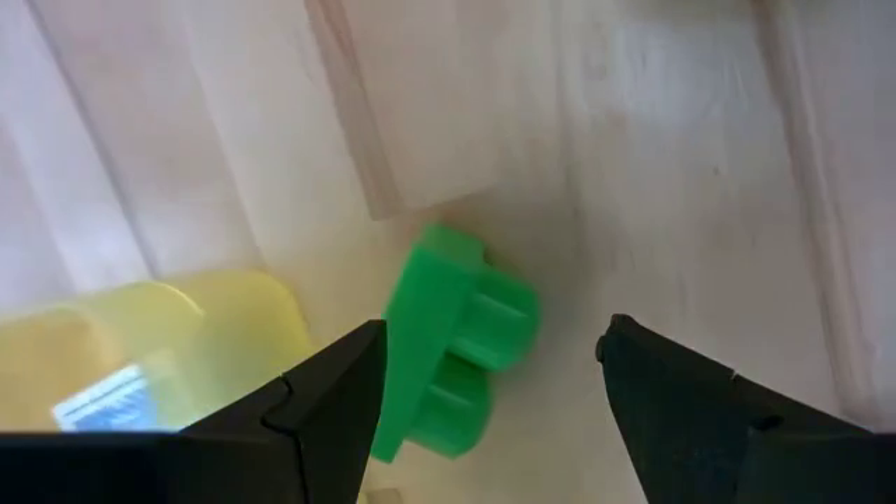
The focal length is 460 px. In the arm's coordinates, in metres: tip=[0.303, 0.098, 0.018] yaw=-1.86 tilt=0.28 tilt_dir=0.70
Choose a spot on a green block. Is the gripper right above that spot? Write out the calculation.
Green block: pixel (462, 312)
Where the gripper would land: (500, 320)
Gap right in the image ≈ -0.010 m
Gap up in the image ≈ 0.002 m
Image right, in the arm's axes = (cos(yaw), sin(yaw)) = (cos(-1.86), sin(-1.86)) = (-0.285, -0.958)
Image up, in the arm's axes = (-sin(yaw), cos(yaw)) = (0.958, -0.285)
Move = gap right × image right + gap up × image up = -0.010 × (-0.285, -0.958) + 0.002 × (0.958, -0.285) = (0.005, 0.009) m
Goal = tip + move = (0.303, 0.098) + (0.005, 0.009) = (0.308, 0.107) m
Distance to move = √(0.005² + 0.009²) = 0.010 m
Lined up (within 0.02 m)? 0.010 < 0.02, so yes
